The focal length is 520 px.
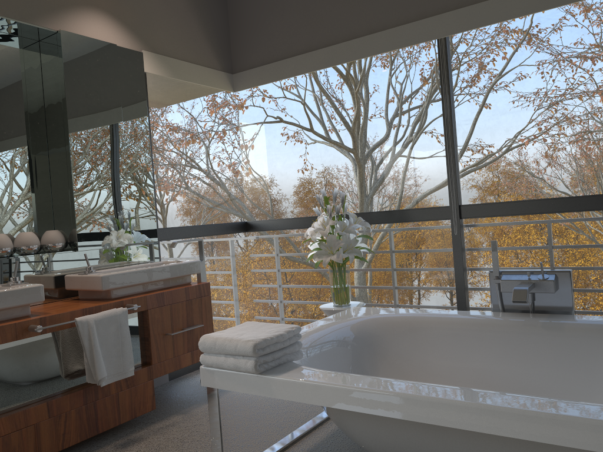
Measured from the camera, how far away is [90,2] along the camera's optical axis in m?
3.33

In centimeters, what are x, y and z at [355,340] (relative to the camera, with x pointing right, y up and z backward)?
(28, -63, -276)

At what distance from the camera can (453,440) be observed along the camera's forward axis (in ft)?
6.00

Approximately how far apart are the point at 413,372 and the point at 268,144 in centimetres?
471

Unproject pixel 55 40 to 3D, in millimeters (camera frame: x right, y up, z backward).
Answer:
(-1488, 1090, -3152)

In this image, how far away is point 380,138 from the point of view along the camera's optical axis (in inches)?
230

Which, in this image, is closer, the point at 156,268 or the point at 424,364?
the point at 424,364

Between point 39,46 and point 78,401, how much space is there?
7.06 ft

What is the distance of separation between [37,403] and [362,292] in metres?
14.3

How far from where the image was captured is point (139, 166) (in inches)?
140

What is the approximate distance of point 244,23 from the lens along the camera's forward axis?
14.2ft

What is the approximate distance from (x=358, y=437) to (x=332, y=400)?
1.39ft

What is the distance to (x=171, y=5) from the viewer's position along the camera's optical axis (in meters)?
3.90

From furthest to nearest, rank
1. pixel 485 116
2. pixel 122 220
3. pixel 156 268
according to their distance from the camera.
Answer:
pixel 485 116
pixel 122 220
pixel 156 268

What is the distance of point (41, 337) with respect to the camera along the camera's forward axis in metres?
2.51

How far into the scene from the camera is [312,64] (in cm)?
397

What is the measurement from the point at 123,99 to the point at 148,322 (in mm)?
1508

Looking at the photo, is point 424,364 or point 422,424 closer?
point 422,424

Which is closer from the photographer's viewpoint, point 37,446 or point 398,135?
point 37,446

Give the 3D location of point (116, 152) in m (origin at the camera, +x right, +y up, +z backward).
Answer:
(-1.20, 0.45, -3.39)

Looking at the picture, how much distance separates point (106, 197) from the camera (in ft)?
10.8

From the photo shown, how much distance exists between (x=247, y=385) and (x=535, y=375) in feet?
4.47

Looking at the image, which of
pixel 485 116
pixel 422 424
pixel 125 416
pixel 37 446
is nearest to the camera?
pixel 422 424
